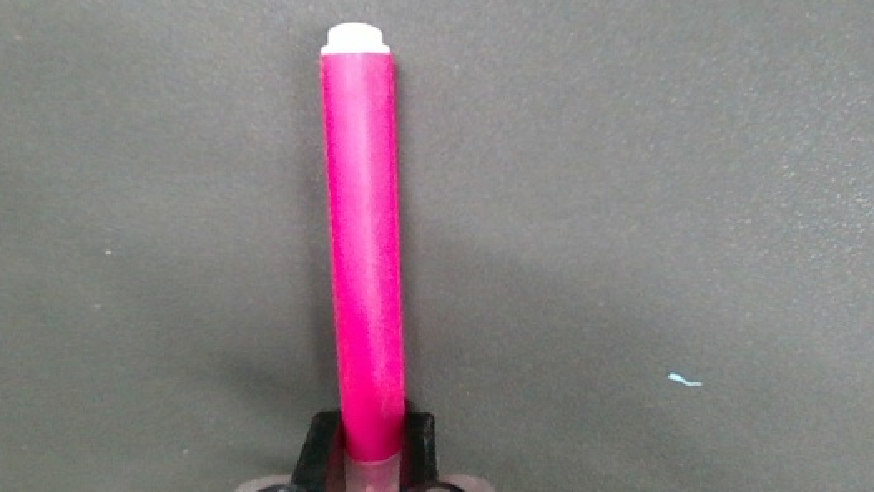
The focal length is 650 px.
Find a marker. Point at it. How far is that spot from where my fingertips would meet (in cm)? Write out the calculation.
Where the fingertips would meet: pixel (375, 480), depth ~ 16.4 cm
Marker: pixel (356, 63), depth ~ 12.5 cm
Forward = object depth - fingertip depth = 12.5 - 16.4 = -3.9 cm
Right of the fingertips ~ -0.1 cm
Down from the fingertips ~ -9.6 cm
Total distance = sqrt(forward**2 + right**2 + down**2) = sqrt((-3.9)**2 + (-0.1)**2 + (-9.6)**2) = 10.4 cm
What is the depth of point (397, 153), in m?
0.151
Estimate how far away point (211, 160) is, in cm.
15.2
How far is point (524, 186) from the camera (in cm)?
15.2
